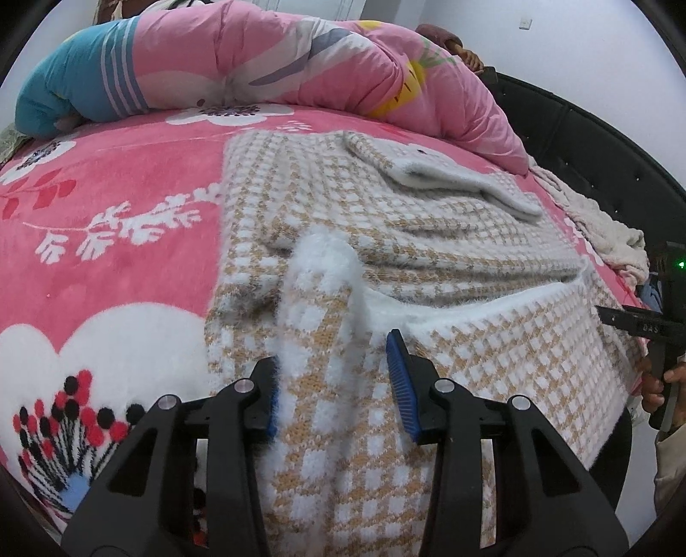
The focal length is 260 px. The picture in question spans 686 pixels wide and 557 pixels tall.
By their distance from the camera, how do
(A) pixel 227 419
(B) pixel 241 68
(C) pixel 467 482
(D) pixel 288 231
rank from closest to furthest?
(C) pixel 467 482, (A) pixel 227 419, (D) pixel 288 231, (B) pixel 241 68

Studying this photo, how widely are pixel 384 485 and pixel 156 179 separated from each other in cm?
27.5

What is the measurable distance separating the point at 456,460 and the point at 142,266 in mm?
173

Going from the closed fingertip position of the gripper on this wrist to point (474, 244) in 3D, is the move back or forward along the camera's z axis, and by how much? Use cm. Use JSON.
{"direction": "forward", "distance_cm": 4.9}

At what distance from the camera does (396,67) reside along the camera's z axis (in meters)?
0.44

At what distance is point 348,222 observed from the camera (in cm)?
14.6

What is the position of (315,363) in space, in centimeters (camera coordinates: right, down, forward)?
(-0.9, 2.8, 7.9)

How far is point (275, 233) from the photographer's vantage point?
125mm

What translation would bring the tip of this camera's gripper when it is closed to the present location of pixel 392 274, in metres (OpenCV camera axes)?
(0.026, -0.034, 0.012)

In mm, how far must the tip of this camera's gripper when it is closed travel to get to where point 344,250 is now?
52

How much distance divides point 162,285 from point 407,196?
18.5cm

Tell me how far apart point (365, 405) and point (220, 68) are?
577mm

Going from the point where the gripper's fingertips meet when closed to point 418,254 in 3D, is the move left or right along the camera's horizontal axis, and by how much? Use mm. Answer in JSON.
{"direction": "right", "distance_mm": 42}

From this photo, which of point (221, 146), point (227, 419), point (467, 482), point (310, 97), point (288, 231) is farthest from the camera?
point (310, 97)

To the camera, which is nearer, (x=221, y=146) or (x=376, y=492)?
(x=376, y=492)

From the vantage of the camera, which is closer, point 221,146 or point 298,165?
point 298,165

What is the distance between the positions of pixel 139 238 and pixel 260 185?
0.09 metres

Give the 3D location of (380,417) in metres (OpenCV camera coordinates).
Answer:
(0.014, 0.059, 0.095)

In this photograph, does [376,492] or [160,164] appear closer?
[376,492]

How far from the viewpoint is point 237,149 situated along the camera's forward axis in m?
0.19

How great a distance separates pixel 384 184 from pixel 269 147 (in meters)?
0.10

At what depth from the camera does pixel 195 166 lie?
214mm

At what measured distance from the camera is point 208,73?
348 mm

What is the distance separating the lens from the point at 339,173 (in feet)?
0.62

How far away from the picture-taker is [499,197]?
9.44 inches

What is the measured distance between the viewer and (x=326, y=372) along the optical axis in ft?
0.26

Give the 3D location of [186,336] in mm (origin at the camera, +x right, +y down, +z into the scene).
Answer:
(-75, 30, 106)
